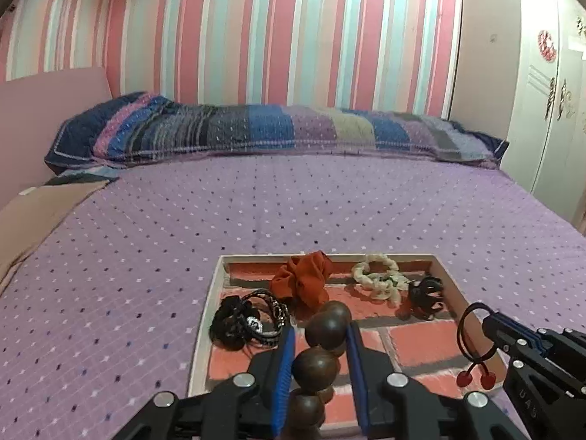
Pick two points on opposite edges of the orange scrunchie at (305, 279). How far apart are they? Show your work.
Actual size ≈ 5.7 cm
Edge pixels: (297, 297), (312, 253)
Size in pixels = √((312 − 297)² + (297 − 253)²) = 46 px
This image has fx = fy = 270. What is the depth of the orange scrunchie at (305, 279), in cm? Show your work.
Distance from the camera = focal length × actual size / size in pixels = 270 × 5.7 / 46 = 33.5 cm
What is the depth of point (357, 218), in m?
0.55
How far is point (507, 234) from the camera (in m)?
0.58
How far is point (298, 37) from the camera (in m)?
1.15
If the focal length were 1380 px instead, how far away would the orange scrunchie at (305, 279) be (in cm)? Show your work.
Distance from the camera = focal length × actual size / size in pixels = 1380 × 5.7 / 46 = 171.0 cm
